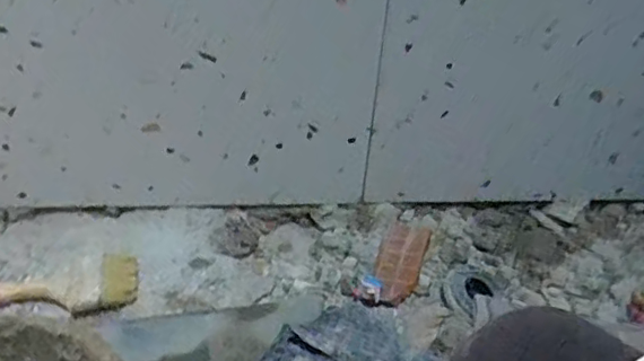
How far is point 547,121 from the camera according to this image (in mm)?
939

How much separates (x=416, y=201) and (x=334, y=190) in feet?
0.420

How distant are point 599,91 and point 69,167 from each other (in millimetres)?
741

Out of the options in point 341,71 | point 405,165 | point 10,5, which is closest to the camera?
point 10,5

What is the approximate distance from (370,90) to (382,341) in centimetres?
36.6

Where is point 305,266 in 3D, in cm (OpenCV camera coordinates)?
(-2.4, 12.4, 92.5)

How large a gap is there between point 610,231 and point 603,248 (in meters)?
0.043

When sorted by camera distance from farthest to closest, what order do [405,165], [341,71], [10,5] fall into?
[405,165] → [341,71] → [10,5]

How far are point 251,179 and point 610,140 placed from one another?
20.65 inches

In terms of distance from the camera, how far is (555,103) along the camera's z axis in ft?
2.974

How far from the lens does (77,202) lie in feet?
3.151

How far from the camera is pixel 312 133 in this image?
93.4cm

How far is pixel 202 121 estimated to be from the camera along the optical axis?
89.9 centimetres

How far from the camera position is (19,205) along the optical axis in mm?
949

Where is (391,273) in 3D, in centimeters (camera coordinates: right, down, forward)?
(9.6, 12.9, 89.4)

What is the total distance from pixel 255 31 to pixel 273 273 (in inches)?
13.05

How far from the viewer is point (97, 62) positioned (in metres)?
0.837

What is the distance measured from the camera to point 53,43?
81.3 centimetres

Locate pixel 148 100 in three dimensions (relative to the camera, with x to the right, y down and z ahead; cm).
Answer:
(-23.4, -10.7, 87.3)

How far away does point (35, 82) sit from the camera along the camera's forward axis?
83.9 centimetres

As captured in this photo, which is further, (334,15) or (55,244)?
(55,244)

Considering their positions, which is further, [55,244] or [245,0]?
[55,244]

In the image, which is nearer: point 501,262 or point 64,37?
point 64,37
